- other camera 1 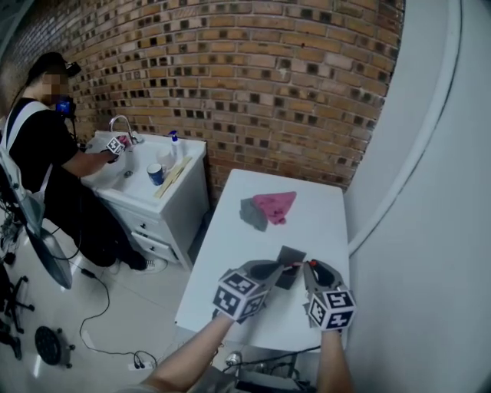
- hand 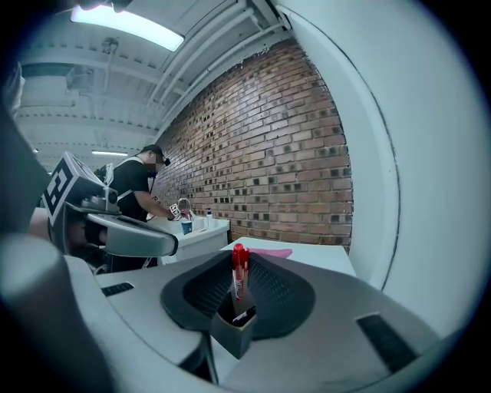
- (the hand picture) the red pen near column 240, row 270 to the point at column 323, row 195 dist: 642 mm.
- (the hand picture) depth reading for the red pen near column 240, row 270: 100 mm.
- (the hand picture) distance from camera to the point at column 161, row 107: 1560 mm.
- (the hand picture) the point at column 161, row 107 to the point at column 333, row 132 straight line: 2614 mm.
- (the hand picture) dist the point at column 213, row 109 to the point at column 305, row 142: 1025 mm.
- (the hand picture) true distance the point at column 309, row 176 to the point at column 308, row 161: 85 mm.
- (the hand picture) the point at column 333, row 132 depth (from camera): 513 mm.
